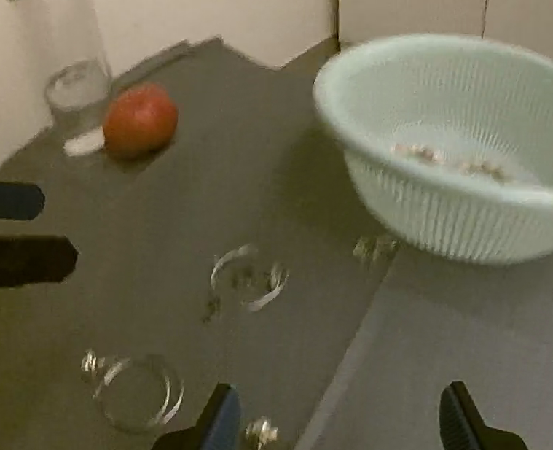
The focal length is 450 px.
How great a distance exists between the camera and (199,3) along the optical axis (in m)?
0.938

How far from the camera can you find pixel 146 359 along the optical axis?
213 mm

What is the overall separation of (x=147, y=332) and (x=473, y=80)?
0.949ft

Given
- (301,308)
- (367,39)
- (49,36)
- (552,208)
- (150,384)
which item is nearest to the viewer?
(552,208)

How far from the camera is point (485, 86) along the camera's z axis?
1.016 feet

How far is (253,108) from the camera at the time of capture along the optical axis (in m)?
0.396

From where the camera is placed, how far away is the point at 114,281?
25.6cm

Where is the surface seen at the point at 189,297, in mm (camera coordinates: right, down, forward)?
(-48, 39, 240)

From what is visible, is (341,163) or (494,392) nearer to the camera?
(494,392)

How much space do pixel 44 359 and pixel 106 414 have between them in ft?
0.190

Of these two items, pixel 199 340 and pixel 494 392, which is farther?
pixel 199 340

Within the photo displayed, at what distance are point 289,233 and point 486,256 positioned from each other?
11.5 centimetres

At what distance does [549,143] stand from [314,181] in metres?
0.177

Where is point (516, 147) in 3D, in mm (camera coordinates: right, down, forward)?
(180, -64, 305)

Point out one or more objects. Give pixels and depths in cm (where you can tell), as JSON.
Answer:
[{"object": "mint mesh basket", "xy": [495, 179]}, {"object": "grey table", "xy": [487, 383], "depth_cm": 18.0}]

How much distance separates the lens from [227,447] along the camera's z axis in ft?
0.312

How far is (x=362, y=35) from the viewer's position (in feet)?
4.758

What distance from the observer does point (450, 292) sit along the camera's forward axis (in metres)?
0.223
